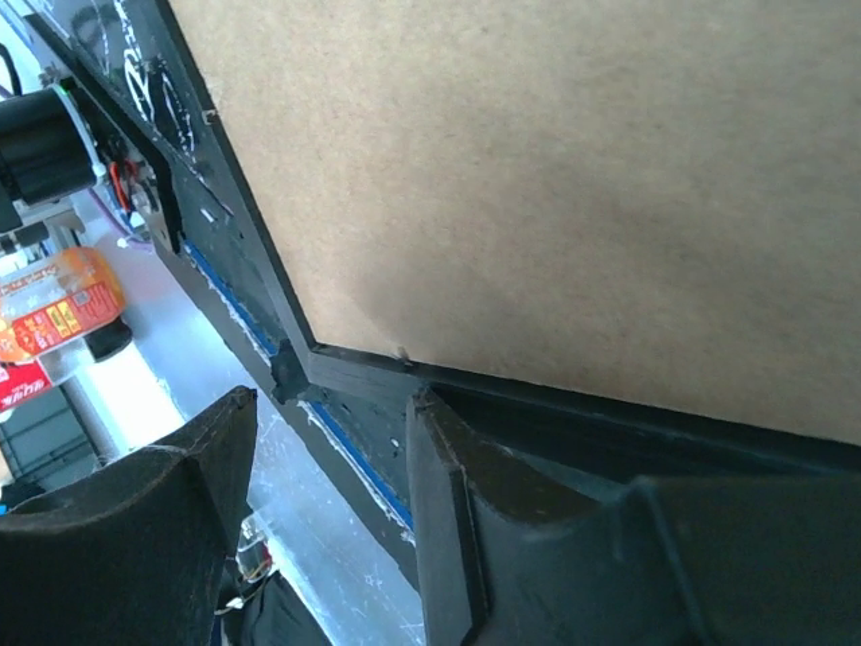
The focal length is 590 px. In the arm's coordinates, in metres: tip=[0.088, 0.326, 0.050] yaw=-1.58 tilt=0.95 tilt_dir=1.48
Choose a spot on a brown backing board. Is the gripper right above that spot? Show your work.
Brown backing board: pixel (592, 191)
Where the gripper would land: (402, 354)
Error right in the image ≈ 0.038 m
Error up in the image ≈ 0.071 m
Image right, in the arm's axes = (cos(yaw), sin(yaw)) = (cos(-1.58), sin(-1.58)) = (-0.009, -1.000)
Image up, in the arm's axes = (-sin(yaw), cos(yaw)) = (1.000, -0.009)
Move = error right × image right + error up × image up = 0.038 × (-0.009, -1.000) + 0.071 × (1.000, -0.009) = (0.071, -0.039) m
Goal = tip + move = (0.088, 0.326) + (0.071, -0.039) = (0.159, 0.287) m
Length of the move = √(0.071² + (-0.039)²) = 0.081 m
Lined up (within 0.02 m)? 0.081 ≥ 0.02, so no
